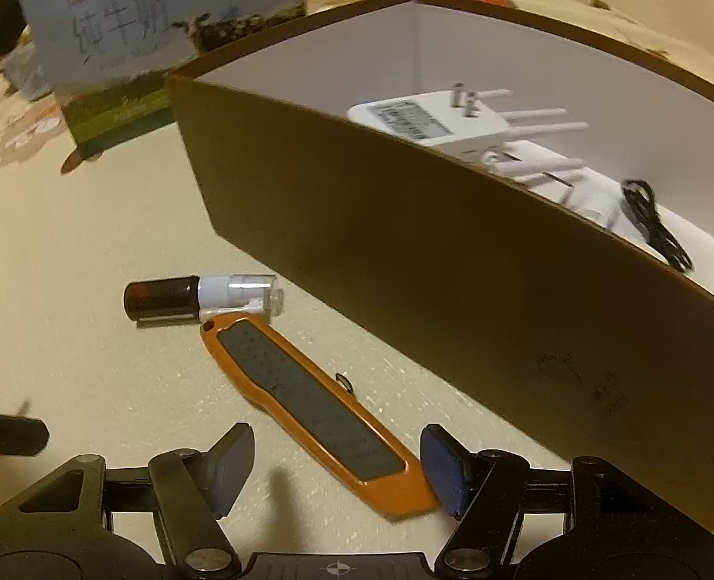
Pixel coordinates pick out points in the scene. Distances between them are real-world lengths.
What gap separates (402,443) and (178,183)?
10.97 inches

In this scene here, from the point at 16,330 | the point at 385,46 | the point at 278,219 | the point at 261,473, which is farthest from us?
the point at 385,46

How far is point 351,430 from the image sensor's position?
18.2 cm

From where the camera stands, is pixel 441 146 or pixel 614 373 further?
pixel 441 146

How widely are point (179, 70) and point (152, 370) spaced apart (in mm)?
169

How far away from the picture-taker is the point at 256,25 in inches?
15.32

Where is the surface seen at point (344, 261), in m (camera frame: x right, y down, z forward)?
(-0.006, -0.013, 0.204)

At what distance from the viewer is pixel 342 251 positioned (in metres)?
0.198

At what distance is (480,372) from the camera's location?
18.5 centimetres

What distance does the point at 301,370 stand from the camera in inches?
7.88

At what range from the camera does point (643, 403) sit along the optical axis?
0.125 metres

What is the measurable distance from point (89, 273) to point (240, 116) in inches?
7.31

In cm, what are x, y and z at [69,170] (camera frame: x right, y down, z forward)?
(-30.5, -13.6, 39.0)

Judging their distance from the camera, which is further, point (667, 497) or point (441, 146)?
point (441, 146)

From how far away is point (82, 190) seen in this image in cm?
35.7

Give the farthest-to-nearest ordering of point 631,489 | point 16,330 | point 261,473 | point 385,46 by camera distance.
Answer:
point 385,46
point 16,330
point 261,473
point 631,489

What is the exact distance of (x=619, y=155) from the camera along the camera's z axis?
299mm

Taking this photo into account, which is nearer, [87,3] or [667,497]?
[667,497]

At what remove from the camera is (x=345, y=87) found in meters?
0.324

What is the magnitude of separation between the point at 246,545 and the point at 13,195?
46.1 centimetres

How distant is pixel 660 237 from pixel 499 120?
0.138m

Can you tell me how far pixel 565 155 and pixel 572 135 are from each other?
0.82 inches

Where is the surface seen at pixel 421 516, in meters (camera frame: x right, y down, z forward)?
(0.028, 0.096, 0.169)
